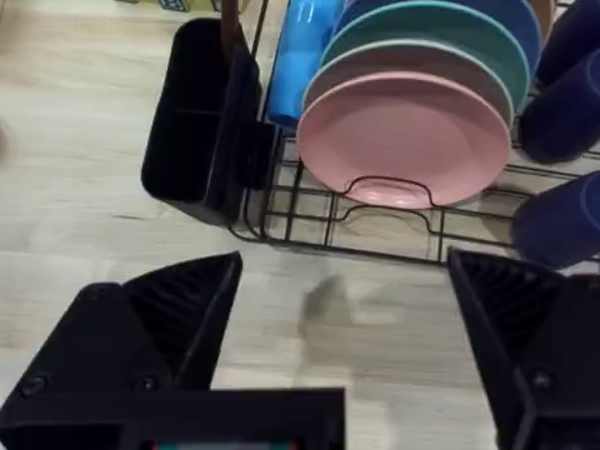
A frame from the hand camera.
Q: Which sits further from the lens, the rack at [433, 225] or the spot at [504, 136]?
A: the rack at [433, 225]
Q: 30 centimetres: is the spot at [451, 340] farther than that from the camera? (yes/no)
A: yes
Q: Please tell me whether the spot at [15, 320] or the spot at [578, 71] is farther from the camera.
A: the spot at [15, 320]
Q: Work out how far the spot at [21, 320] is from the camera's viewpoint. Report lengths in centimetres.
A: ~46.6 centimetres
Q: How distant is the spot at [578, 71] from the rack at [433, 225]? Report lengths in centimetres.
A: ~18.4 centimetres
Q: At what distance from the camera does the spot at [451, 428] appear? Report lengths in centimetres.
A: ~40.9 centimetres
